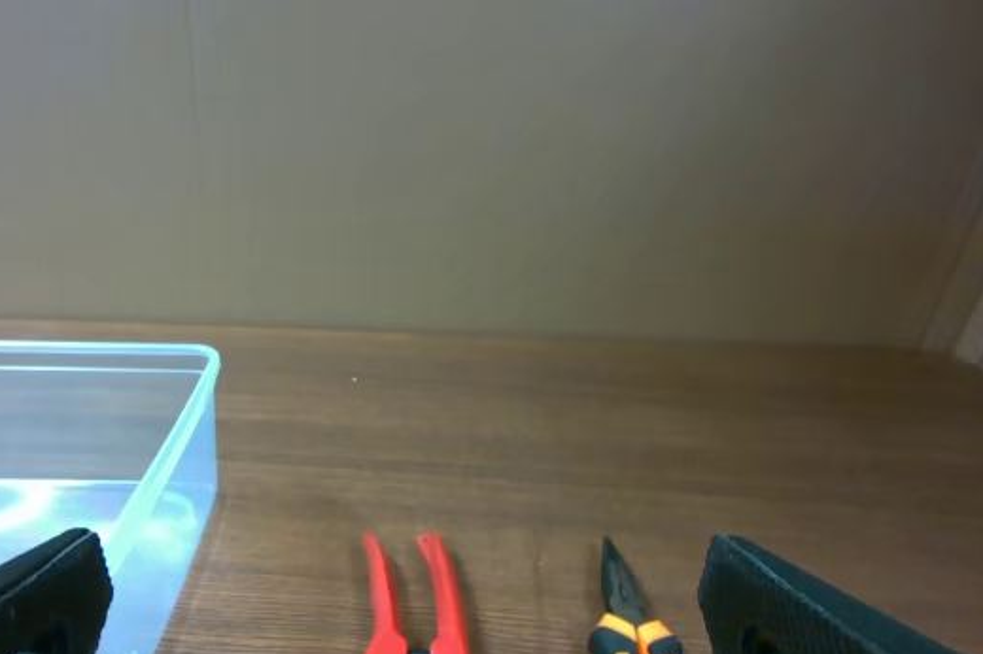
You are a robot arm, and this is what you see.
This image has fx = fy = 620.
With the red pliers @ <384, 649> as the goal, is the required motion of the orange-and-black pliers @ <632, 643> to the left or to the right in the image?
left
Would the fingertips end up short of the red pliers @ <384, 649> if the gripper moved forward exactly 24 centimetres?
no
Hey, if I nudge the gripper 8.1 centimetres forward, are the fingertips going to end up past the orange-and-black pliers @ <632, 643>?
no
